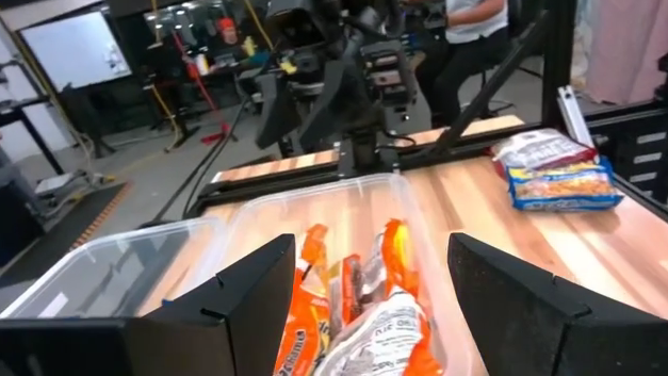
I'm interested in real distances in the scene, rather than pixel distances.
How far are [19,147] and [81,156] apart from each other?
705mm

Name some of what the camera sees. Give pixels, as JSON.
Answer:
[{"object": "orange-red packets", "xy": [357, 304]}]

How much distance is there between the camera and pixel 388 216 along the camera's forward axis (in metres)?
0.385

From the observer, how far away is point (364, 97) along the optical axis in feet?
1.030

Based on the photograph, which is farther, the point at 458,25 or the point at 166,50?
the point at 166,50

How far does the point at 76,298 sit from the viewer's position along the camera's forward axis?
1.249 ft

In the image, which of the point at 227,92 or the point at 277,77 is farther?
the point at 227,92

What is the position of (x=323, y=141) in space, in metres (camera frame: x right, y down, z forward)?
(-0.009, -0.040, 0.296)

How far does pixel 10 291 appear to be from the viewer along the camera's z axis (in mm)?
2276

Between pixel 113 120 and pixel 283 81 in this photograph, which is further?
pixel 113 120

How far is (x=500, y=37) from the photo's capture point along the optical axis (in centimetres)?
200.2

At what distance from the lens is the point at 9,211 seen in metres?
2.835

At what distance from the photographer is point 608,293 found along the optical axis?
0.359 meters

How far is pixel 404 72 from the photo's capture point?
30.3 cm

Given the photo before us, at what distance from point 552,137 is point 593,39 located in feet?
10.210

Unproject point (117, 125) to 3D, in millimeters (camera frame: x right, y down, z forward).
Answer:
(-3107, -903, 4950)

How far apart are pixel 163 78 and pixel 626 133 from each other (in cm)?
479.9

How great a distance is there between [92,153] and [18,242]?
85.74 inches
